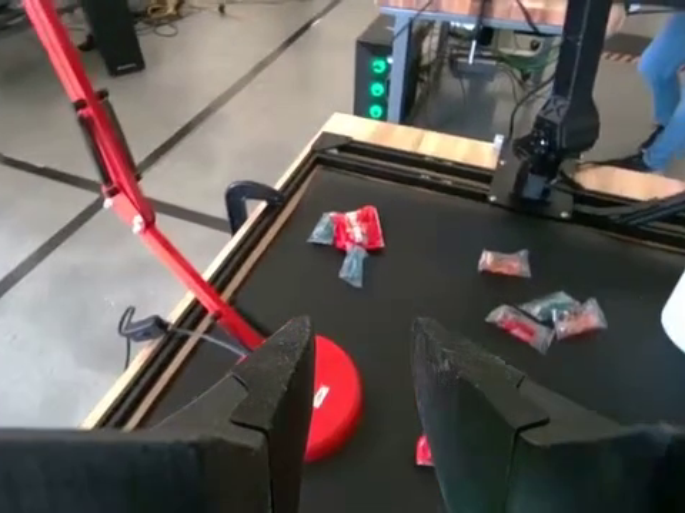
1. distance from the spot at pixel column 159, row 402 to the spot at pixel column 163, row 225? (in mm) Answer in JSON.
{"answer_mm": 1640}
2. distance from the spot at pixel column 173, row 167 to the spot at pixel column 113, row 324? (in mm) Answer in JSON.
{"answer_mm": 990}
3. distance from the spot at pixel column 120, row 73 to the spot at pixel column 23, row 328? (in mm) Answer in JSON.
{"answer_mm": 2148}
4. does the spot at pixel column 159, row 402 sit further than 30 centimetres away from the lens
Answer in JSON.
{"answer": true}
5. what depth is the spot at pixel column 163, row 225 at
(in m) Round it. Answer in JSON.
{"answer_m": 2.02}
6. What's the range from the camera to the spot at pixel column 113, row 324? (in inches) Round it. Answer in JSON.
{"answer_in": 65}
